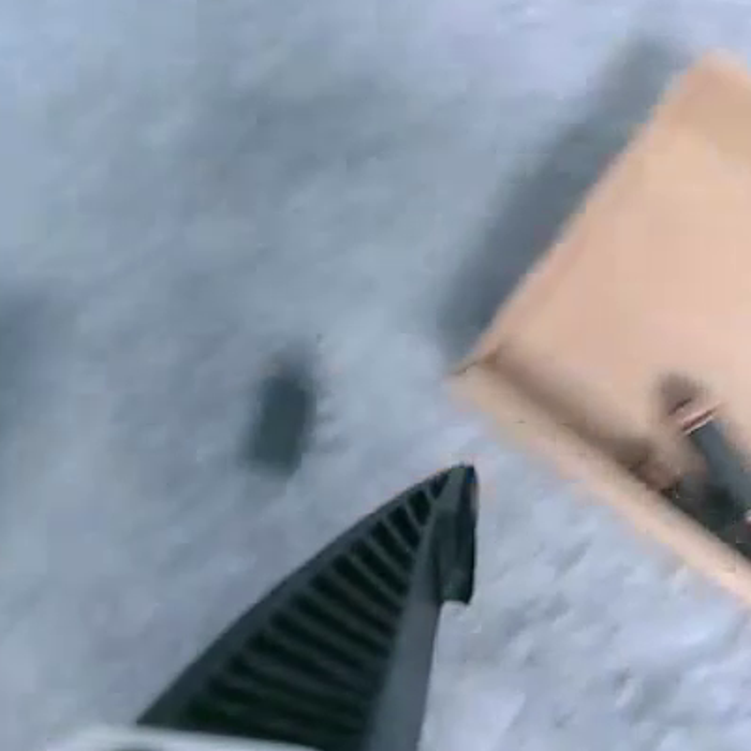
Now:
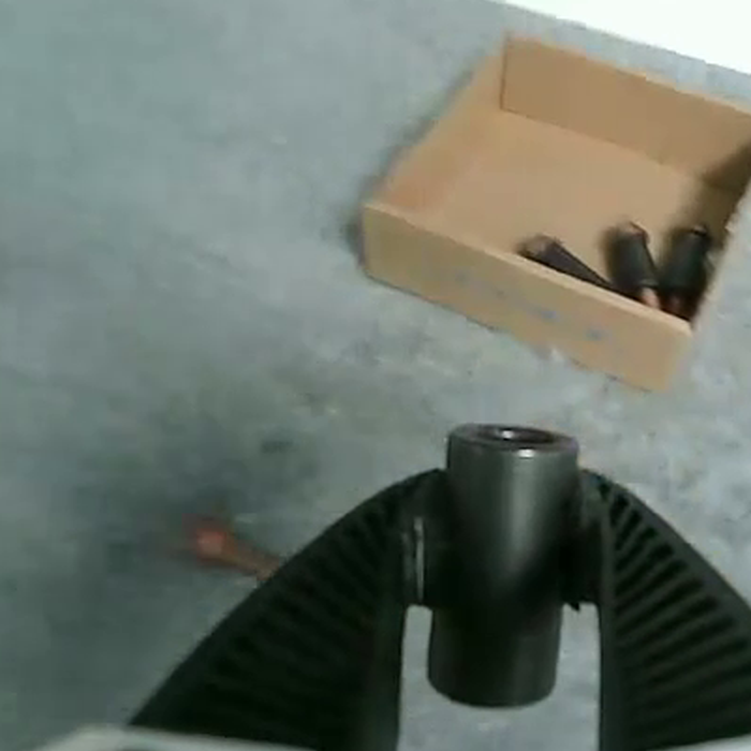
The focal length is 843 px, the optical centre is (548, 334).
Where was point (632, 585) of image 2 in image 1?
on the gripper
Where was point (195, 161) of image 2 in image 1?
[257, 180]
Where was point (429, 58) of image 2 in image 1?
[587, 26]
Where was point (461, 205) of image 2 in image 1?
[595, 303]
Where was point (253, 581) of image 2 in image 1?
out of view
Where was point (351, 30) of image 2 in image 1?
out of view
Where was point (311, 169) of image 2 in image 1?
[406, 212]
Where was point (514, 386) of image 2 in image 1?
[620, 609]
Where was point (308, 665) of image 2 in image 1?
on the gripper
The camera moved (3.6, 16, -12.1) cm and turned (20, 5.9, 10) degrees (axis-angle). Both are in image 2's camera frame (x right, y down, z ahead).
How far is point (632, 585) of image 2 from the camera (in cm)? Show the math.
In image 1: it moves with the camera, so can't triangulate
Depth ≈ 10.2 cm
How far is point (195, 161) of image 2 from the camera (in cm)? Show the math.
In image 1: (257, 180)
Lens distortion: small
With the camera's turn undone = (257, 180) rotated by (-20, -5.9, -10) degrees = (155, 540)
Parallax in y = 540 - 161 = 379 px
Pixels from centre = 540 - 334 = 206 px
Depth = (focal length * move down - pixels from centre * move ahead) / parallax = (843 * 16 - 206 * (-12.1)) / 379 = (13488 - (-2492.6)) / 379 = 15980.6 / 379 = 42.2 cm
